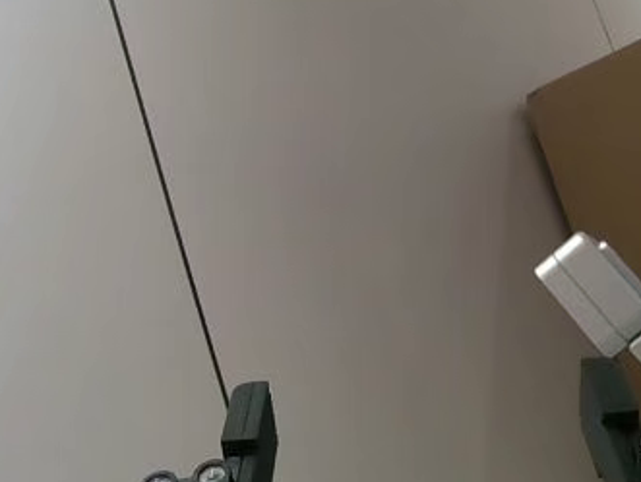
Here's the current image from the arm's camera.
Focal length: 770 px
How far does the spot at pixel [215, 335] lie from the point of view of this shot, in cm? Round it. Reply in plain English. The camera is separated from the spot at pixel [215, 335] by 62 cm.
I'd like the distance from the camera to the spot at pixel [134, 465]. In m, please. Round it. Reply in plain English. The depth of the spot at pixel [134, 465] is 0.56 m.
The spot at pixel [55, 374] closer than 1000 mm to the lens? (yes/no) yes
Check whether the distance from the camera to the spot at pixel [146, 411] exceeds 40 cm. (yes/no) yes
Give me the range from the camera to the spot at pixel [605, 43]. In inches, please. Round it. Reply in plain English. Relative to the camera, the spot at pixel [605, 43] sits at a depth of 52 in.
